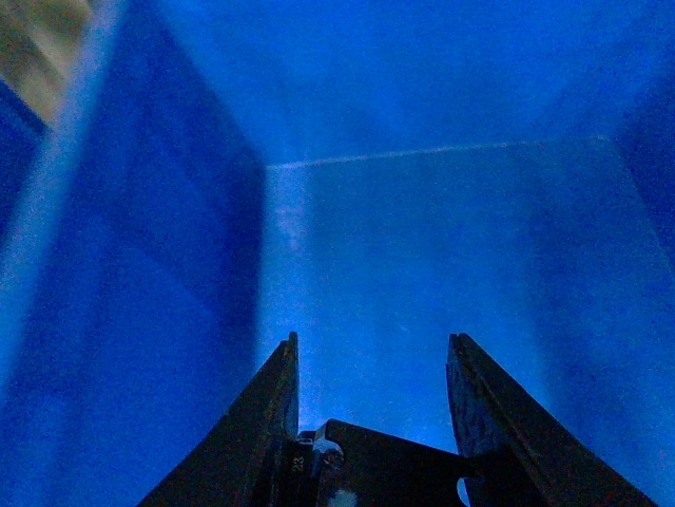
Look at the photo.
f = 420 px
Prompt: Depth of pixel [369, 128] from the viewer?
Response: 32.6 centimetres

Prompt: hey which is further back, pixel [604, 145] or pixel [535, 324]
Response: pixel [604, 145]

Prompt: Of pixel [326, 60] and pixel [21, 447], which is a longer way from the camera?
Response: pixel [326, 60]

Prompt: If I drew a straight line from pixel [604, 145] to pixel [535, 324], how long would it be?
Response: 16.3 centimetres

